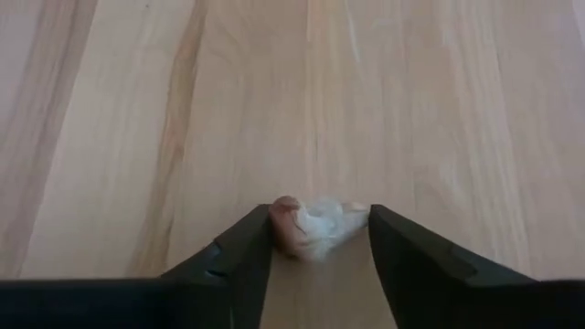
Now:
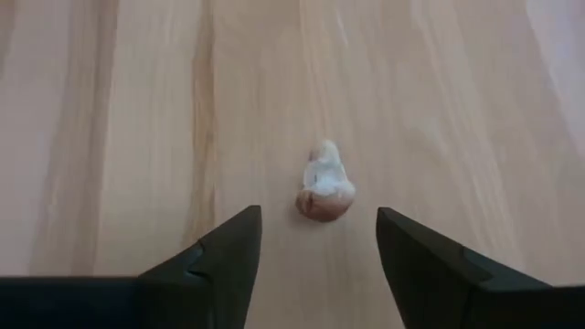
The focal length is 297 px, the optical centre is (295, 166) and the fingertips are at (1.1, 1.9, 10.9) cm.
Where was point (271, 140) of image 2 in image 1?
[250, 156]
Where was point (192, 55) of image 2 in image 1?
[175, 52]
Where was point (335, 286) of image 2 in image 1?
out of view
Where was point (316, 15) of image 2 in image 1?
[327, 24]
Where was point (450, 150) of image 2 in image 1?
[466, 197]
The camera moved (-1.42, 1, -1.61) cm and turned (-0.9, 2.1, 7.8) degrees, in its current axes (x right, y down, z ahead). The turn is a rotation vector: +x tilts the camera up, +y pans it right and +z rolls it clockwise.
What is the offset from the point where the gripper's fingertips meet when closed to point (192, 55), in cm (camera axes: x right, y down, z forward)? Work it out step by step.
Same point in image 1: (175, 52)
Lens distortion: small
Corrected for the turn = (175, 52) rotated by (0.9, -2.1, -7.8) degrees = (146, 63)
Parallax in x = 146 − 192 = -46 px
Pixels from centre = 146 − 295 = -149 px
Depth = (focal length × move right − pixels from centre × move ahead) ÷ parallax = (297 × (-1.42) − (-149) × (-1.61)) ÷ (-46) = (-421.74 − 239.89) ÷ (-46) = -661.63 ÷ (-46) = 14.4 cm
Right of the camera = (x − centre x) × depth ÷ focal length = (192 − 295) × 14.4 ÷ 297 = -5.0 cm
Down from the camera = (y − centre y) × depth ÷ focal length = (55 − 166) × 14.4 ÷ 297 = -5.4 cm
From the fingertips = (right, down, depth) − fingertips = (-5.0, -5.4, 14.4) − (1.1, 1.9, 10.9) = (-6.1, -7.3, 3.5) cm
Would closing now pinch that exact spot? no
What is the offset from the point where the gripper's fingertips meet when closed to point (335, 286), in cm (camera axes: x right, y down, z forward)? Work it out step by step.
Same point in image 1: out of view, so can't triangulate
Depth ≈ 12.5 cm
Right of the camera = (x − centre x) × depth ÷ focal length = (335 − 295) × 12.5 ÷ 297 = 1.7 cm
Down from the camera = (y − centre y) × depth ÷ focal length = (286 − 166) × 12.5 ÷ 297 = 5.1 cm
From the fingertips = (right, down, depth) − fingertips = (1.7, 5.1, 12.5) − (1.1, 1.9, 10.9) = (0.6, 3.2, 1.6) cm
Would closing now pinch that exact spot? no
